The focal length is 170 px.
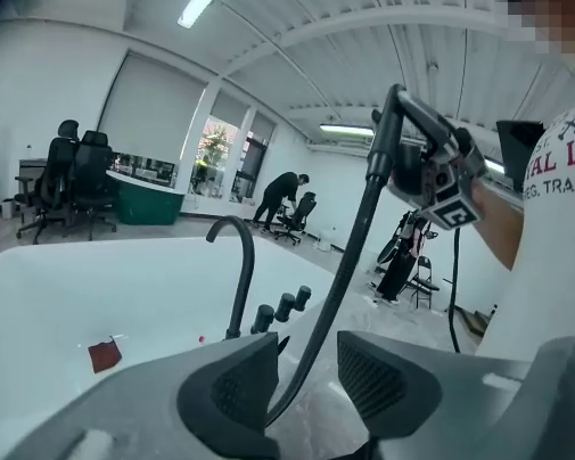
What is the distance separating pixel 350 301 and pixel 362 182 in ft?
10.342

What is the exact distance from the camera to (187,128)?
2.757m

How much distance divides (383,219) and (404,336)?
2866 millimetres

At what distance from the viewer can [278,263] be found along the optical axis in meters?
1.170

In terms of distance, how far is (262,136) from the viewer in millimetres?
3953

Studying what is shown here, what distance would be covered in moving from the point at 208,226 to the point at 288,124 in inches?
126.28

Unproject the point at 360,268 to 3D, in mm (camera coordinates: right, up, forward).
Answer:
(1515, -779, 3310)

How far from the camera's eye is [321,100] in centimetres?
289.3

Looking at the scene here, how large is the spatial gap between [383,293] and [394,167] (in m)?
2.711

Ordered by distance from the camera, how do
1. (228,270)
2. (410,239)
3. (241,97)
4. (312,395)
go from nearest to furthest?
(312,395), (228,270), (410,239), (241,97)

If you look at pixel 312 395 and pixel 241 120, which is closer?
pixel 312 395

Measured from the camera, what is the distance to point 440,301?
2632 mm

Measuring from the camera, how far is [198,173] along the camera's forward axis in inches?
126.86

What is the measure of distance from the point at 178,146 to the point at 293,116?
2.429m

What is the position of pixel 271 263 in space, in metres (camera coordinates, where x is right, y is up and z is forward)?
(-0.114, -0.235, 1.193)

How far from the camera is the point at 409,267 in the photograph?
2.046m

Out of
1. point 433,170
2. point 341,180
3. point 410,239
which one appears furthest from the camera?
point 341,180

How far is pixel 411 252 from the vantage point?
2007 millimetres

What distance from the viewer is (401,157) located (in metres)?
0.189

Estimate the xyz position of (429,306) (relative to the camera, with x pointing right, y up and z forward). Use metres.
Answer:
(2.607, -1.362, 2.343)

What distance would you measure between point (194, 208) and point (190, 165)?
0.839 m

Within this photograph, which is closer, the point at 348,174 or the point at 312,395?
the point at 312,395
